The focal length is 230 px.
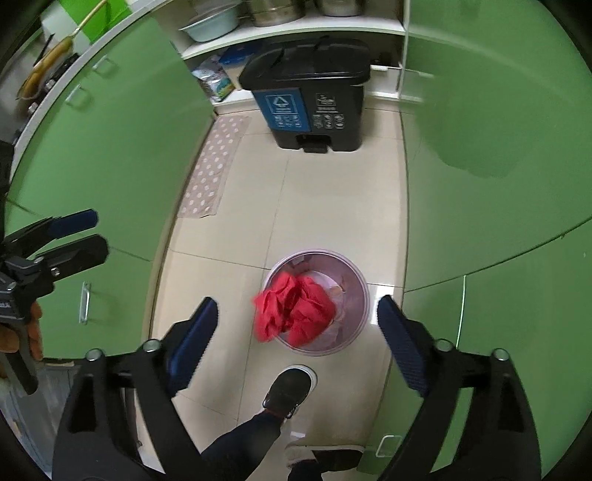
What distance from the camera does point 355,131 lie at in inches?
28.79

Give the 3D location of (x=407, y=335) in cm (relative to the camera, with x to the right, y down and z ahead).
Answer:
(4.4, 3.7, 7.6)

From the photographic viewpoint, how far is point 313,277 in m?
0.62

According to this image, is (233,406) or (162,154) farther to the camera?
(162,154)

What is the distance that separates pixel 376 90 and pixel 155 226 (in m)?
1.11

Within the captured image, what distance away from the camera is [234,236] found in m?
0.83

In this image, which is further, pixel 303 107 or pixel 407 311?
pixel 303 107

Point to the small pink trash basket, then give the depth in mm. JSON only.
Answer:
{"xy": [357, 315], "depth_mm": 449}

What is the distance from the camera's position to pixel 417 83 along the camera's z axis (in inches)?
18.94

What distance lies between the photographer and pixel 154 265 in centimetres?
81.6

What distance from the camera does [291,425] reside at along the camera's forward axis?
0.58m

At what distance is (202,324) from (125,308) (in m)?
0.86

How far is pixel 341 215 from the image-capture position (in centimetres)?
76.7

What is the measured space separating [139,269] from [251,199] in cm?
53.5

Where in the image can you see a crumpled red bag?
[293, 309]

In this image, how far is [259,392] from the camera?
25.26 inches

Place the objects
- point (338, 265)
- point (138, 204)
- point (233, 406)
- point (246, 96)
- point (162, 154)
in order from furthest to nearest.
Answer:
point (246, 96)
point (162, 154)
point (138, 204)
point (233, 406)
point (338, 265)

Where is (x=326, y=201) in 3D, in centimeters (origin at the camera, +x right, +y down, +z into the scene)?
(10.9, -13.4, 79.3)

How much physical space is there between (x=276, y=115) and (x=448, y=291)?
28.81 inches
